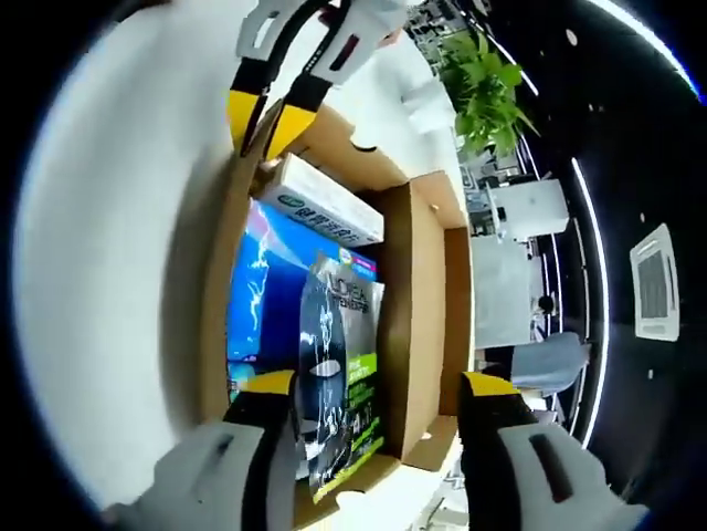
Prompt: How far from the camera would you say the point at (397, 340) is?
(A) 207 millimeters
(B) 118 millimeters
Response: A

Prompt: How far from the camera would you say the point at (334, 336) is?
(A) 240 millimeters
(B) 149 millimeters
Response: B

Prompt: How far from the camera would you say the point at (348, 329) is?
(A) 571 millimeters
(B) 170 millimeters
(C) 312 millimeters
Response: B

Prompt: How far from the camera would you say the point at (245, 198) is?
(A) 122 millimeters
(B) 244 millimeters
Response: A

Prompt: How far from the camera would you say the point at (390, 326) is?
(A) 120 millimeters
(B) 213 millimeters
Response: B

